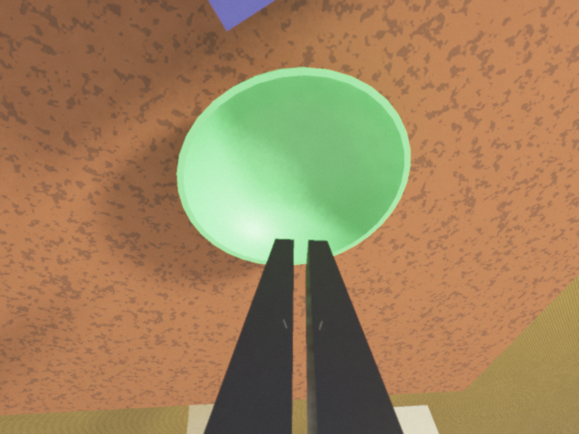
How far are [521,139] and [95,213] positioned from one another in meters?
0.27

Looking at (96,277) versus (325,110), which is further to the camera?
(96,277)

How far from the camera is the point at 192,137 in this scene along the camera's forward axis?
160mm

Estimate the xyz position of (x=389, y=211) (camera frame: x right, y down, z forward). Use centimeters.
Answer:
(5.6, -0.3, 20.2)

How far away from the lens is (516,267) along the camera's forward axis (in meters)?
0.31

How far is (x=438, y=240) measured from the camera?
273mm

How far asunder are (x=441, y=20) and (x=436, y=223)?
0.14m

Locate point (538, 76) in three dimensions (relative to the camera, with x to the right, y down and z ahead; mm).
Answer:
(136, -77, 198)

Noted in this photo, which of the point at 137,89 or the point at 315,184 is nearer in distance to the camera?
the point at 137,89

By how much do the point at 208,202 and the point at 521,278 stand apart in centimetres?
28.2

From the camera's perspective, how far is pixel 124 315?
284mm

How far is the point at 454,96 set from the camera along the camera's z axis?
19.9cm

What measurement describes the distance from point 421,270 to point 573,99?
151 millimetres

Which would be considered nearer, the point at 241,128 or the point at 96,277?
the point at 241,128

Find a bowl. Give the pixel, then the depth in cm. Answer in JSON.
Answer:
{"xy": [293, 164], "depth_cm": 20.9}

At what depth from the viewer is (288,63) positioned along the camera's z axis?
0.581 ft

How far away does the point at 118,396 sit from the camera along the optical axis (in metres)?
0.36

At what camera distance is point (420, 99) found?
198 millimetres
